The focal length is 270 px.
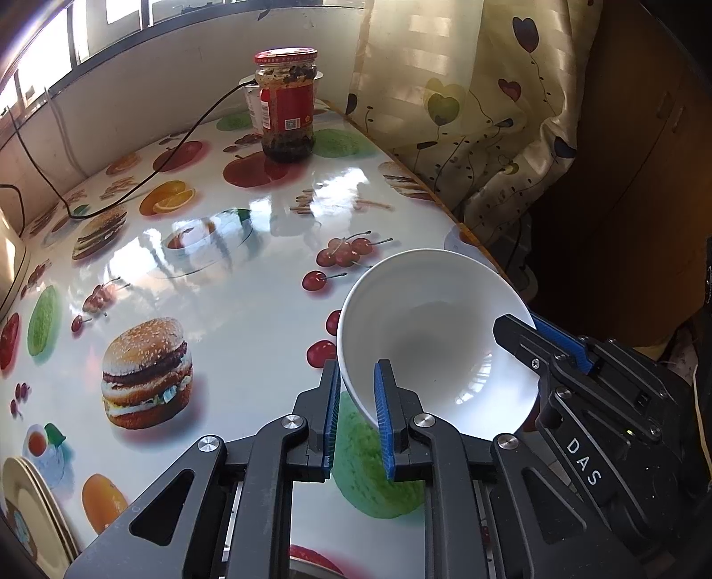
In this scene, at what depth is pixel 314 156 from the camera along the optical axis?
0.984 ft

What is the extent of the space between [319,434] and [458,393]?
10.2cm

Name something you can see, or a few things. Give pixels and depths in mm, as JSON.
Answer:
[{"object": "glossy table", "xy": [249, 232], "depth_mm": 228}, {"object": "white bowl", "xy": [445, 339], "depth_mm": 157}]

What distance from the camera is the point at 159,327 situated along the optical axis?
0.570ft

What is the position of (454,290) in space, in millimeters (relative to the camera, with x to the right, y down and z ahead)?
(60, -5, 154)

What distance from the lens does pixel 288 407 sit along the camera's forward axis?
159mm

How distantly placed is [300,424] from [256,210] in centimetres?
22.1

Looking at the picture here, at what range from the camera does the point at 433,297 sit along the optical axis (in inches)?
6.12

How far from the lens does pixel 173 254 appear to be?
20.9 cm

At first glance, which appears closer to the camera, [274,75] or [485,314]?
[485,314]

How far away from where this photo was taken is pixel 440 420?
77 mm

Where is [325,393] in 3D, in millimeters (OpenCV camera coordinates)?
(-10, 34, 95)

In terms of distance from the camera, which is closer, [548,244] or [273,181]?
[273,181]

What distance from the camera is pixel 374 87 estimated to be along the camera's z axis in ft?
1.119

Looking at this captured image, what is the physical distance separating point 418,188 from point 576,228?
0.639 m

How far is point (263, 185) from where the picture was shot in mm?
264

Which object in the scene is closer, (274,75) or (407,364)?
(407,364)

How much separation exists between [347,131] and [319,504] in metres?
0.427
